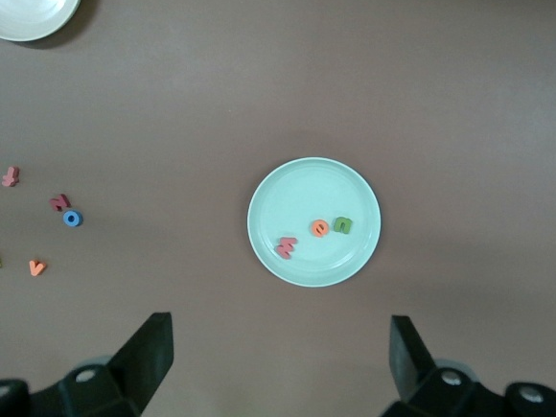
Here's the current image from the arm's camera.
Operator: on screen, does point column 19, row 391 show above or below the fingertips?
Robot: Below.
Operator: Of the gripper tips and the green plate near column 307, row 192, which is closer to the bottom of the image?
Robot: The gripper tips.
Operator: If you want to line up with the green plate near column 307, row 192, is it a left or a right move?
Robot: Right.
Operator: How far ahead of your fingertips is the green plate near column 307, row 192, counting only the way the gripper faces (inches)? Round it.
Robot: 16 in.
